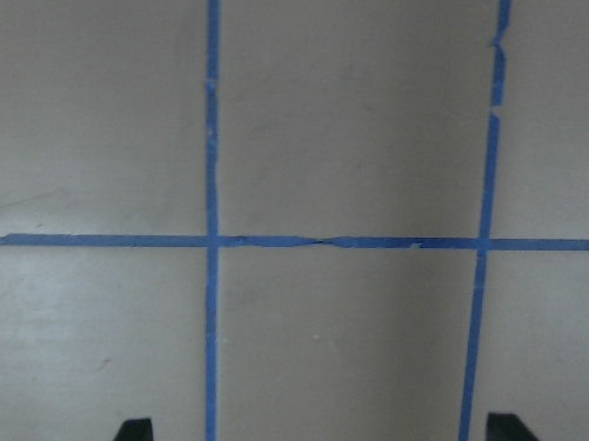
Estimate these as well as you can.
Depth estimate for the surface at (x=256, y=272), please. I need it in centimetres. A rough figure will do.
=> Looks like 47 centimetres.
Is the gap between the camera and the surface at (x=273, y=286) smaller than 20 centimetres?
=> No.
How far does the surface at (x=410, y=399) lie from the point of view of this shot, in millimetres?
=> It's about 501 millimetres away.
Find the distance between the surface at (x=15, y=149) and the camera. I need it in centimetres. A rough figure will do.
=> Estimated at 44 centimetres.
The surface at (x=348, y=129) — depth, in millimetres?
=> Around 455 millimetres.
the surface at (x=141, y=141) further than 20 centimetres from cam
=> Yes.
